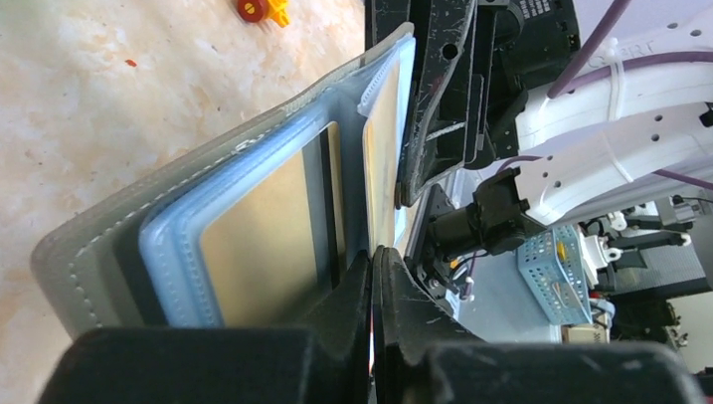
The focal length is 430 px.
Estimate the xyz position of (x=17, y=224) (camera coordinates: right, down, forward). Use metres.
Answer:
(-0.169, 0.011, 0.221)

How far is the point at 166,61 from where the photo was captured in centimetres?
32.9

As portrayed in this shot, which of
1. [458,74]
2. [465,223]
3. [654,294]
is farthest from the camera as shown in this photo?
[654,294]

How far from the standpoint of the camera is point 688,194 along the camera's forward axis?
3.097 feet

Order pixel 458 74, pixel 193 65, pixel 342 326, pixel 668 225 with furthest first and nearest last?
pixel 668 225 > pixel 193 65 > pixel 458 74 > pixel 342 326

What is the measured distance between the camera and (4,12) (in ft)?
0.818

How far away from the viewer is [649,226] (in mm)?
1223

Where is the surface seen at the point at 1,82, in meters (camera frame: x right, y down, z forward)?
(-0.188, -0.064, 0.236)

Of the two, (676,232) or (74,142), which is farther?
(676,232)

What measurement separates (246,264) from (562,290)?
0.903 meters

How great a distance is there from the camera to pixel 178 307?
0.245 feet

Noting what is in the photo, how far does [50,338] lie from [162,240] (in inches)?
7.81

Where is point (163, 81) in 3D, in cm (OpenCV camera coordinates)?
(-14.1, -8.9, 32.1)

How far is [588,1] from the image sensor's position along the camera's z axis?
63.6 cm

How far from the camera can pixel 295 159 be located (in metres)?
0.107

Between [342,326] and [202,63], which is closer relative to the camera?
[342,326]

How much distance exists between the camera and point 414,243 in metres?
0.546

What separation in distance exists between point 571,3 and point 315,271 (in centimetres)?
25.7

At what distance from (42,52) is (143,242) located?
0.259 meters

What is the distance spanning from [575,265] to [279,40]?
2.953ft

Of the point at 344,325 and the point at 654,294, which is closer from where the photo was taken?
the point at 344,325

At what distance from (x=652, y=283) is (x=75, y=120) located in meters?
5.313

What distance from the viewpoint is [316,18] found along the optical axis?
0.543 m
